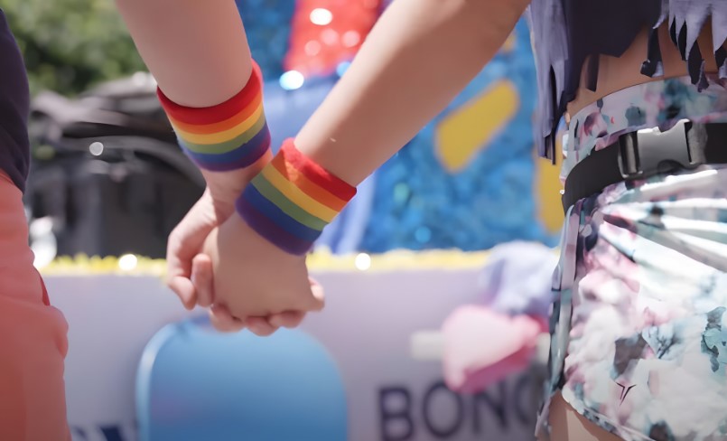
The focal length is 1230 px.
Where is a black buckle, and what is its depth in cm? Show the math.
Position in the image: (658, 151)
Edge pixels: (619, 160), (701, 143)
Size in pixels = sqrt((701 - 619)^2 + (160 - 143)^2) = 84 px
True size: about 6.0 cm
Depth = focal length * true size / size in pixels = 1230 * 6.0 / 84 = 87.9 cm
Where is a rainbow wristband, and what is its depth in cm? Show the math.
Position in the image: (293, 200)
Edge pixels: (246, 221), (339, 178)
Size in pixels = sqrt((339 - 246)^2 + (221 - 178)^2) = 102 px
True size: about 8.3 cm
Depth = focal length * true size / size in pixels = 1230 * 8.3 / 102 = 100.1 cm
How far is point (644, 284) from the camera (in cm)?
86.6
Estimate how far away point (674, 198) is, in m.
0.870
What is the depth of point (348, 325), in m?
1.476
